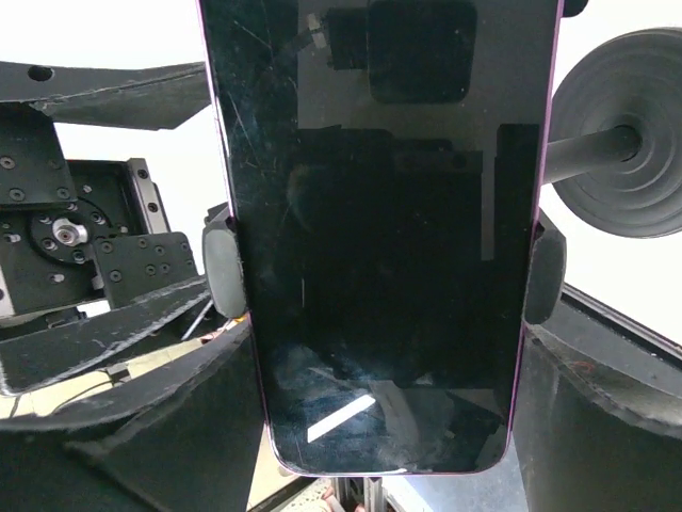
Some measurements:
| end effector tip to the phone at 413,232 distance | 6.0 cm |
